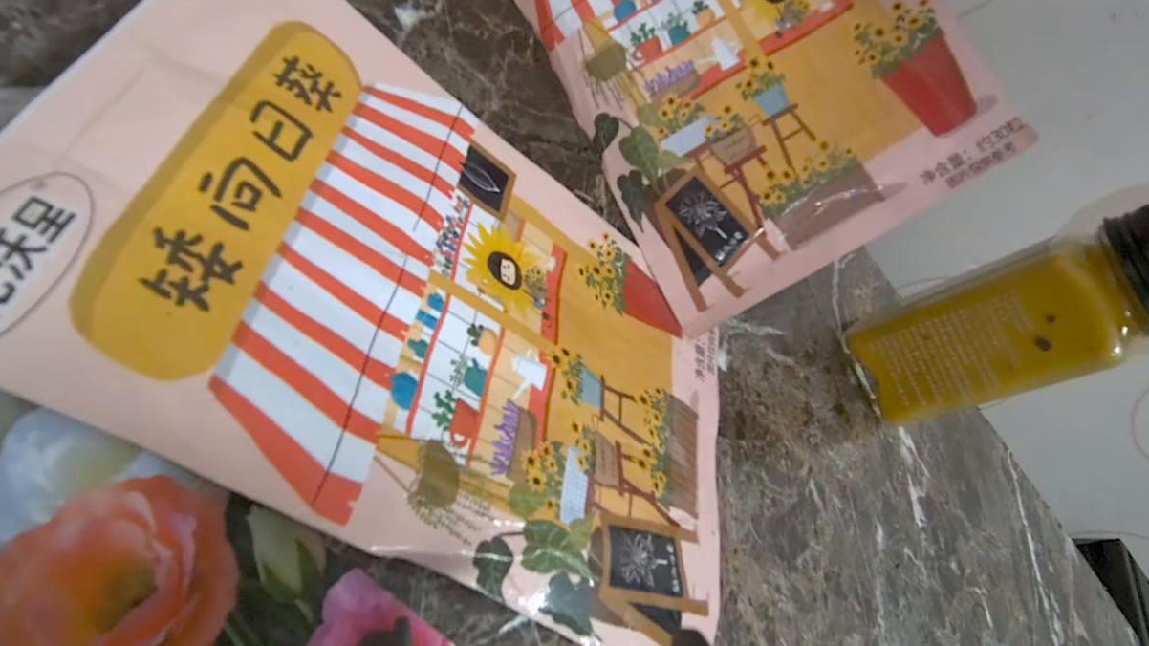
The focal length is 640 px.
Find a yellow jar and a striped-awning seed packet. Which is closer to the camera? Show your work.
Yellow jar: pixel (1051, 313), depth ≈ 22.1 cm
Striped-awning seed packet: pixel (249, 254), depth ≈ 12.2 cm
Comparison: 12.2 < 22.1
Closer to the camera: striped-awning seed packet
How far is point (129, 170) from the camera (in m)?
0.115
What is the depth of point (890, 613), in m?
0.222
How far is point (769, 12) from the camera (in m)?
0.202
